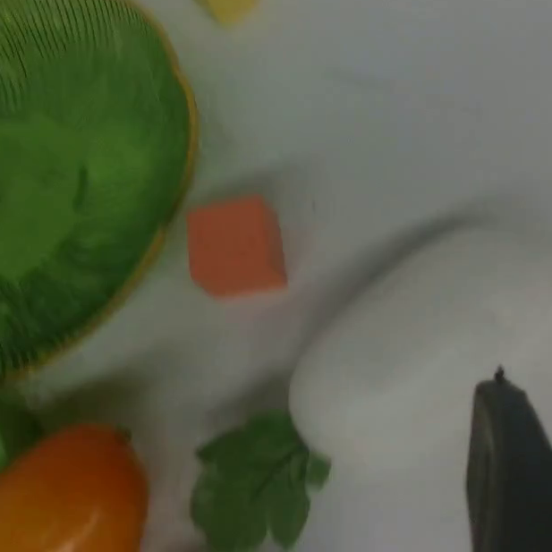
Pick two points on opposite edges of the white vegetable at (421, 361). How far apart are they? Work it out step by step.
Real size ≈ 13.1 cm
Endpoints: (326, 454), (544, 241)
Apparent size = √((544 − 326)² + (454 − 241)²) = 305 px
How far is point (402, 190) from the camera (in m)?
0.383
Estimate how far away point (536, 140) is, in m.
0.378
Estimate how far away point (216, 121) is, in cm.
42.9
